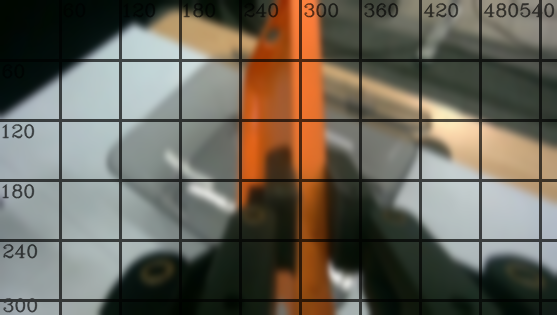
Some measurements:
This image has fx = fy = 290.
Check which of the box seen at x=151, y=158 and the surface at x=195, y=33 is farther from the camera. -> The surface at x=195, y=33
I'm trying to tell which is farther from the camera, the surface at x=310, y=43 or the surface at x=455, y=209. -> The surface at x=455, y=209
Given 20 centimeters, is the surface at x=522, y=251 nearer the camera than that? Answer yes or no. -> No
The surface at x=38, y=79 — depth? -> Around 65.7 centimeters
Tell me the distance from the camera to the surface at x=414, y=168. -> Around 33.7 centimeters
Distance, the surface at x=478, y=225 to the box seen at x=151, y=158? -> Around 35.1 centimeters
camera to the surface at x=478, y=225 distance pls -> Around 29.8 centimeters
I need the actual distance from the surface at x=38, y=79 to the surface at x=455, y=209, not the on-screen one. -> Around 85.8 centimeters
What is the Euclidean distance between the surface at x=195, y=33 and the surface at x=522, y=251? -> Around 58.1 centimeters
